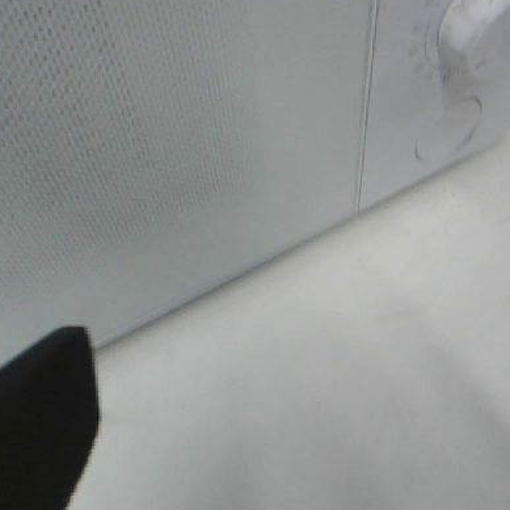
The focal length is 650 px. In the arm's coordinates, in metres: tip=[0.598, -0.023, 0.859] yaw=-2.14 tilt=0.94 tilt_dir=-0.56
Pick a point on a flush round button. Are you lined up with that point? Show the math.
Flush round button: at (447, 138)
Where the gripper would land if lowered straight down: (319, 505)
Gap right in the image ≈ 0.057 m
Gap up in the image ≈ 0.148 m
Image right, in the arm's axes = (cos(yaw), sin(yaw)) = (cos(-2.14), sin(-2.14)) = (-0.539, -0.842)
Image up, in the arm's axes = (-sin(yaw), cos(yaw)) = (0.842, -0.539)
Move = gap right × image right + gap up × image up = 0.057 × (-0.539, -0.842) + 0.148 × (0.842, -0.539) = (0.094, -0.128) m
New position = tip + move = (0.598, -0.023) + (0.094, -0.128) = (0.692, -0.151) m
Length of the move = √(0.094² + (-0.128)²) = 0.159 m
Lined up (within 0.02 m)? 0.159 ≥ 0.02, so no
